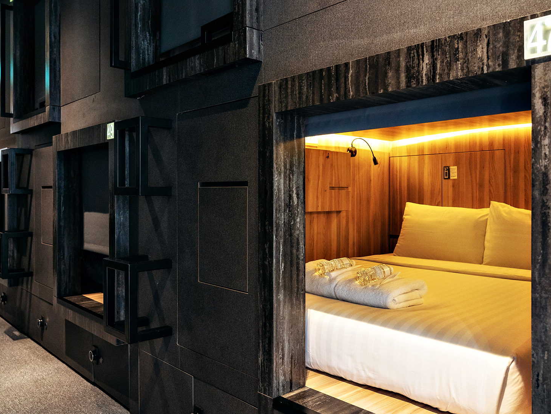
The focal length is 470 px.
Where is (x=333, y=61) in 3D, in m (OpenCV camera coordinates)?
(0.20, -0.49, 1.57)

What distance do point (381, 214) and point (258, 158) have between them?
2.61 meters

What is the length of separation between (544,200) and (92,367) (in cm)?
294

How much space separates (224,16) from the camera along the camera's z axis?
6.74 feet

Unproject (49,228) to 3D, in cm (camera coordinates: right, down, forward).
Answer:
(-176, 17, 366)

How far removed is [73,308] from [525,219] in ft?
10.1

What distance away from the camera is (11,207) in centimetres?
418

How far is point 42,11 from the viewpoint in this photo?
3916 millimetres

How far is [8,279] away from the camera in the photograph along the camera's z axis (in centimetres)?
408

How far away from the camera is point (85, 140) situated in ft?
9.50

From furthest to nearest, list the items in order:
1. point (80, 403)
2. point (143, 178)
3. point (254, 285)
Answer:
1. point (80, 403)
2. point (143, 178)
3. point (254, 285)

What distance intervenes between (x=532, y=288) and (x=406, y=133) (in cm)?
296

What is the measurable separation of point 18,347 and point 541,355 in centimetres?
400

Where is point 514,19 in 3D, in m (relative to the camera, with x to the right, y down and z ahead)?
(0.57, -0.44, 1.10)

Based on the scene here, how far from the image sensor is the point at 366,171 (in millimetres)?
4081

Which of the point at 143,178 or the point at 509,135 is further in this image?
the point at 509,135

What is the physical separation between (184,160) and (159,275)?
0.64 meters

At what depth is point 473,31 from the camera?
3.86 feet

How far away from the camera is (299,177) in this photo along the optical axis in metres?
1.83

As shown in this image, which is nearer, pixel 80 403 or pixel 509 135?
pixel 80 403

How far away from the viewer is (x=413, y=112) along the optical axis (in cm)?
149

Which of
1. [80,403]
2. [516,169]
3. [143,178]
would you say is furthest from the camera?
[516,169]

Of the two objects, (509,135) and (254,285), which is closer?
(254,285)
